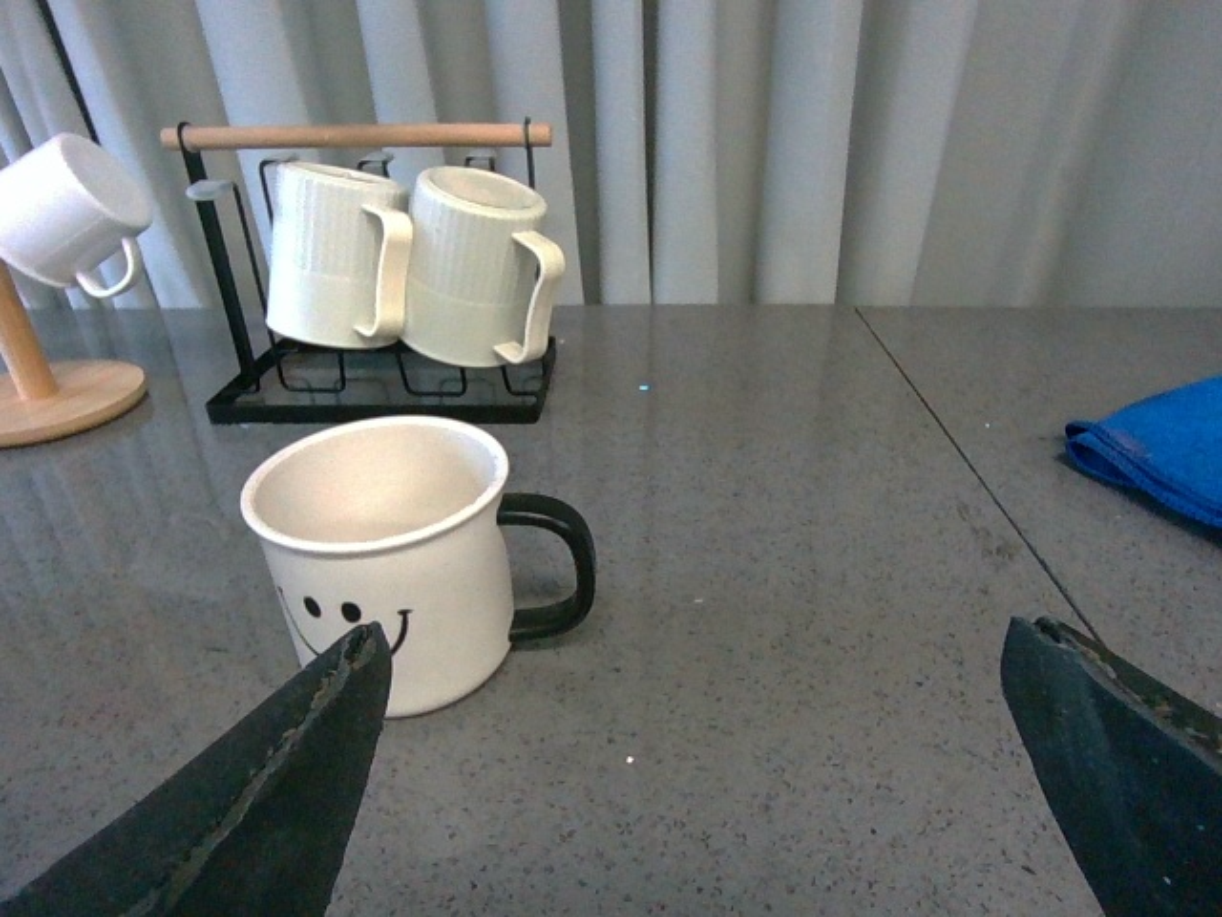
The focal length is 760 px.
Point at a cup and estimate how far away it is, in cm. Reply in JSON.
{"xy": [375, 516], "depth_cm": 31.4}
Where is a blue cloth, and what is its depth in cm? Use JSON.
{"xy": [1156, 447], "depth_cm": 40.1}
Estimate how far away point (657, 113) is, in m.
0.65
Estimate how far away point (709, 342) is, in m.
0.63
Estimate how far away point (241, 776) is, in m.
0.07
